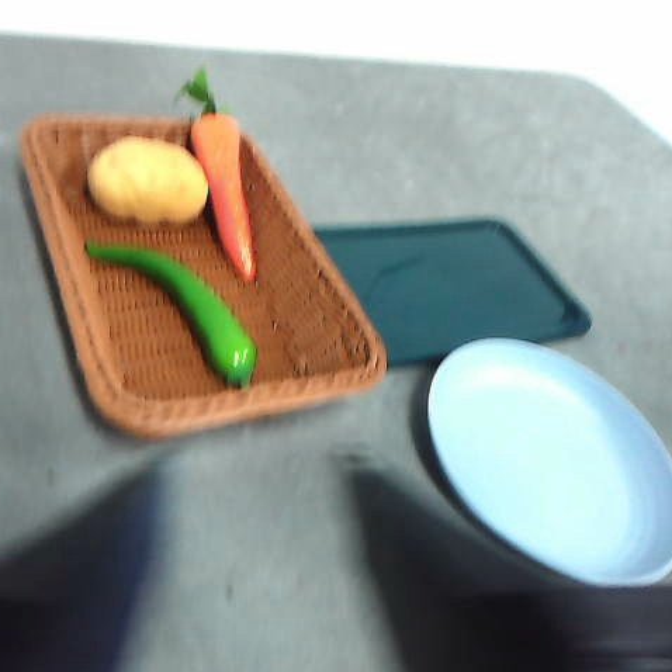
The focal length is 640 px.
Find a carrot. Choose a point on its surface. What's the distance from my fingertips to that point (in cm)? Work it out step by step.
Where the fingertips would meet: pixel (263, 491), depth ≈ 12.3 cm
Carrot: pixel (224, 190), depth ≈ 50.9 cm
Forward = object depth - fingertip depth = 50.9 - 12.3 = 38.6 cm
Right of the fingertips ≈ -2.8 cm
Down from the fingertips ≈ -14.8 cm
Distance = sqrt(forward^2 + right^2 + down^2) = sqrt(38.6^2 + (-2.8)^2 + (-14.8)^2) = 41.4 cm
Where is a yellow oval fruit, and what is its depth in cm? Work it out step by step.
Position in the image: (146, 180)
Edge pixels: (87, 173), (207, 188)
Size in the image = sqrt((207 - 87)^2 + (188 - 173)^2) = 121 px
True size ≈ 9.1 cm
Distance = focal length * true size / size in the image = 640 * 9.1 / 121 = 48.1 cm
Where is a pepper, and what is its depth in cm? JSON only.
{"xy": [184, 302], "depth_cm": 44.6}
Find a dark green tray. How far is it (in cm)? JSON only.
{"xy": [459, 281], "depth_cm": 60.1}
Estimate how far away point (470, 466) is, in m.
0.463
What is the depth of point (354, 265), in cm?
57.5
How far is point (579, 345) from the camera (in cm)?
59.1
